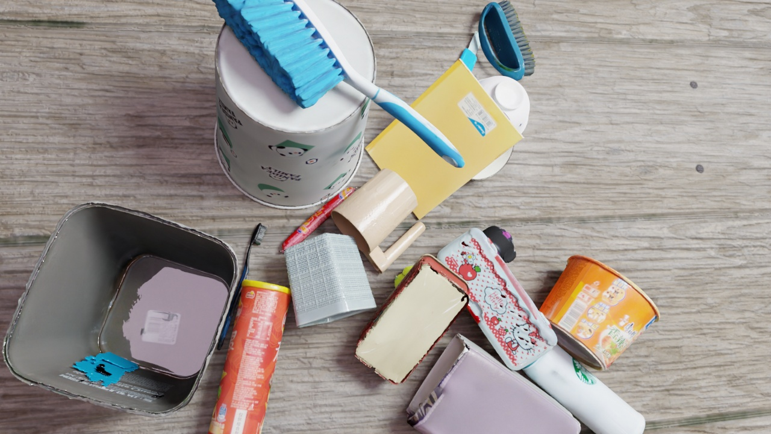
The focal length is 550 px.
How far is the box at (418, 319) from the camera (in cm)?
76.1
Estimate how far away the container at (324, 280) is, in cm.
76.9
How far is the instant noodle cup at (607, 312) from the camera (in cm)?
81.4
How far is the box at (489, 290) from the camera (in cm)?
78.2
